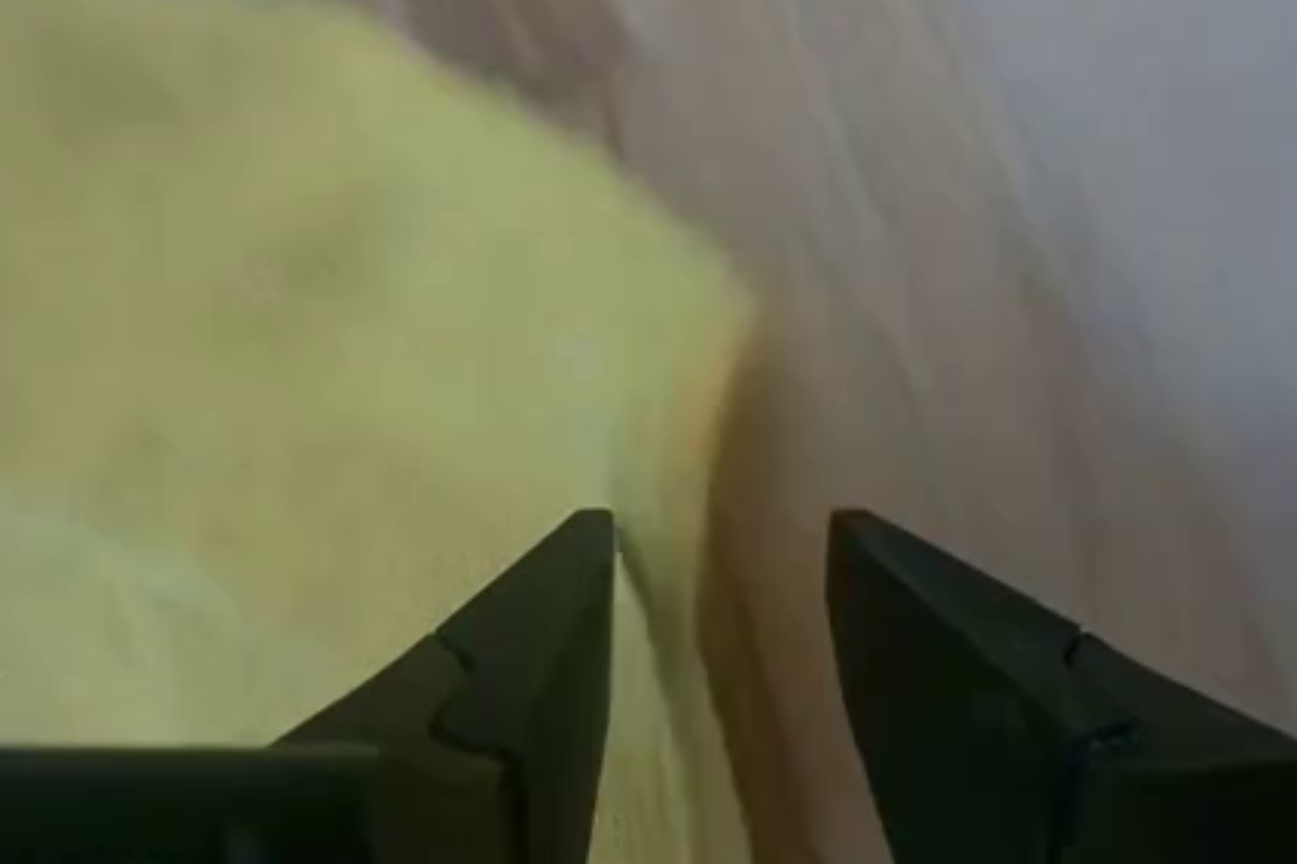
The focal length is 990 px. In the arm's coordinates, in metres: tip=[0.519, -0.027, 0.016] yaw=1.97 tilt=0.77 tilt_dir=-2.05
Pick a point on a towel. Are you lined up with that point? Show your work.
Towel: pixel (129, 261)
Going straight down, the gripper lands at: (797, 552)
Offset right in the picture ≈ -0.120 m
Offset up in the picture ≈ 0.054 m
Picture right, in the arm's axes = (cos(yaw), sin(yaw)) = (cos(1.97), sin(1.97)) = (-0.389, 0.921)
Picture up, in the arm's axes = (-sin(yaw), cos(yaw)) = (-0.921, -0.389)
Move = offset right × picture right + offset up × picture up = -0.120 × (-0.389, 0.921) + 0.054 × (-0.921, -0.389) = (-0.003, -0.132) m
Goal = tip + move = (0.519, -0.027) + (-0.003, -0.132) = (0.516, -0.159) m
Distance to move = √((-0.003)² + (-0.132)²) = 0.132 m
Lined up (within 0.02 m)? 0.132 ≥ 0.02, so no
